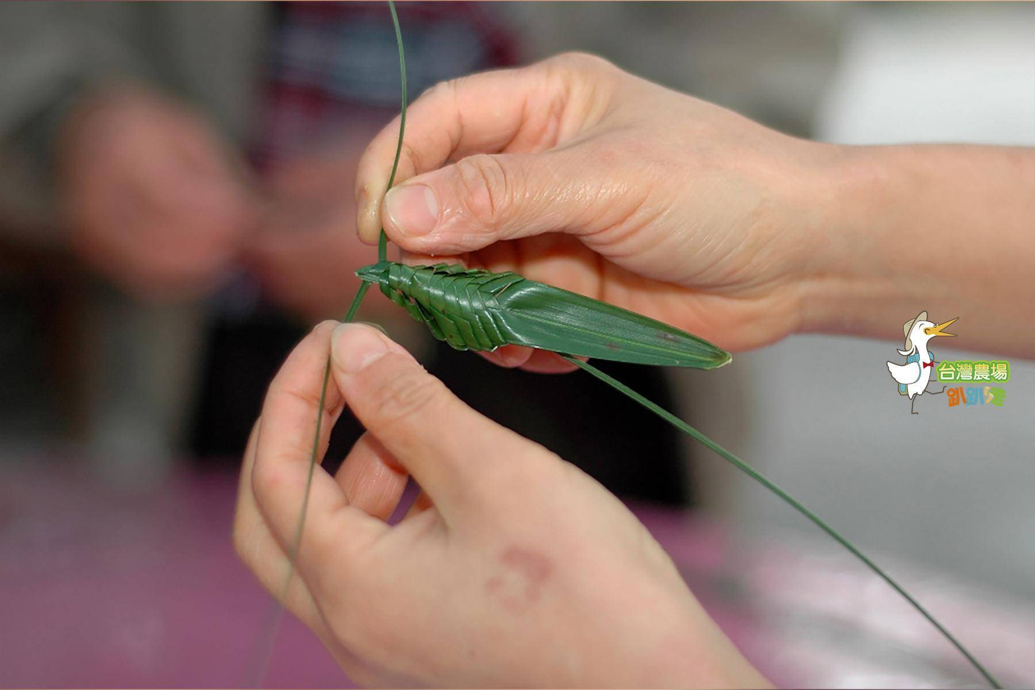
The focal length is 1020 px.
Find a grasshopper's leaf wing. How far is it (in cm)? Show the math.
Location: (597, 330)
Edges: (496, 301), (728, 361)
Apparent span = √((728 - 496)² + (361 - 301)²) = 240 px
Actual span ≈ 6.1 cm
Distance = focal length · actual span / apparent span = 1020 · 6.1 / 240 = 25.9 cm
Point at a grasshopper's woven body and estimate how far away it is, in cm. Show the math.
Location: (533, 318)
Edges: (356, 274), (729, 358)
Apparent span = √((729 - 356)² + (358 - 274)²) = 382 px
Actual span ≈ 9.8 cm
Distance = focal length · actual span / apparent span = 1020 · 9.8 / 382 = 26.2 cm
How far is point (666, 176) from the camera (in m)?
0.282
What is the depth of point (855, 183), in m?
0.305
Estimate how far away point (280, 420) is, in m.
0.258
